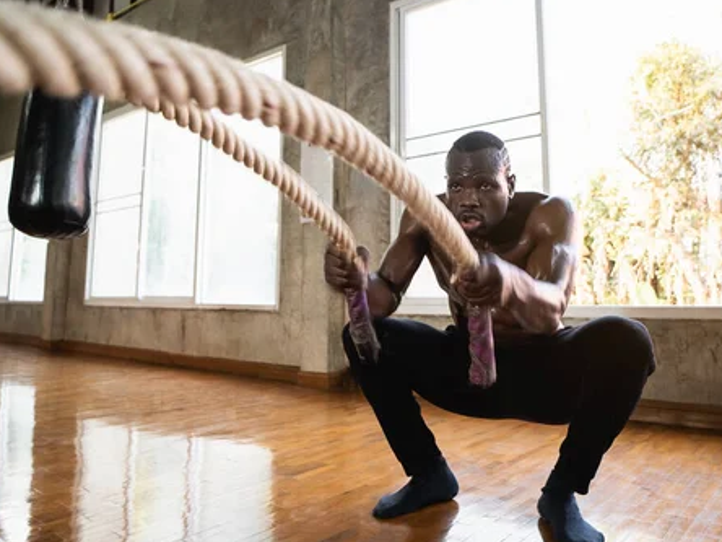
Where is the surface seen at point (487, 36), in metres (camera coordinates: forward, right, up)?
(3.86, 0.91, 1.69)

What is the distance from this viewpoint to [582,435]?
55.0 inches

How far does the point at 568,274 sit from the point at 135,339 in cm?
556

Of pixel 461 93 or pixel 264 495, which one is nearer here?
pixel 264 495

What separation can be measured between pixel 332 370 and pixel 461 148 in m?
2.87

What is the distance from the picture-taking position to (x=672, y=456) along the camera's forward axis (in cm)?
236

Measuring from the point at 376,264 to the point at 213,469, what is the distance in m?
2.35

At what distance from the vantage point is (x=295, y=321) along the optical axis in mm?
4421

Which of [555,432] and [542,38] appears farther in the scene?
[542,38]

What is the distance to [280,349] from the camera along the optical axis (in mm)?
4555

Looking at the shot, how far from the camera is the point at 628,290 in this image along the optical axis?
10.7 ft

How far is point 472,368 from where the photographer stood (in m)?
1.29

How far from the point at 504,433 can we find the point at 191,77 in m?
2.62

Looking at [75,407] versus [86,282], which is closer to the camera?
[75,407]

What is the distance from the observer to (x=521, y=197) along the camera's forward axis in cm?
166

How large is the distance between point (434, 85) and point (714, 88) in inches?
70.8

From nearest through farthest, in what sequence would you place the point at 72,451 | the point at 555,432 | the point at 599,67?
the point at 72,451 → the point at 555,432 → the point at 599,67

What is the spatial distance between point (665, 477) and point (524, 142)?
2.25 meters

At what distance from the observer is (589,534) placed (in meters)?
1.39

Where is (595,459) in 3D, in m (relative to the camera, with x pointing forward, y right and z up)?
(1.42, 0.60, -0.48)

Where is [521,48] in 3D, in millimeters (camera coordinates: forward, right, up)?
(3678, 1099, 1532)

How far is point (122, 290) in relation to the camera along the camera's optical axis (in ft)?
20.6

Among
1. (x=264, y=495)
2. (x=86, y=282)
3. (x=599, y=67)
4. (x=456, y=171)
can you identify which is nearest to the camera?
(x=456, y=171)
